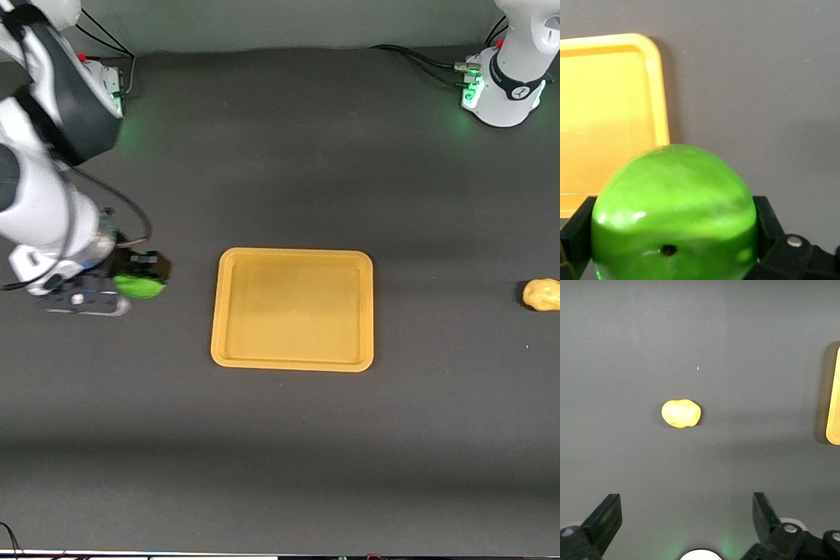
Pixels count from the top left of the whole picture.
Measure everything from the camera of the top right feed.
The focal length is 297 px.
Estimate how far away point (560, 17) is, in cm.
41.1
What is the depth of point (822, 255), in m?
0.11
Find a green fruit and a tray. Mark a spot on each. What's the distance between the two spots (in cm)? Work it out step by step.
Green fruit: at (673, 223), depth ≈ 12.1 cm
Tray: at (657, 86), depth ≈ 39.1 cm
Gap in the image plane ≈ 8.3 cm
Depth gap = 39.1 - 12.1 = 27.0 cm
Total distance = √(gap in the image plane² + depth gap²) = √(8.3² + 27.0²) = 28.2 cm
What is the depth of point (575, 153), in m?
0.46
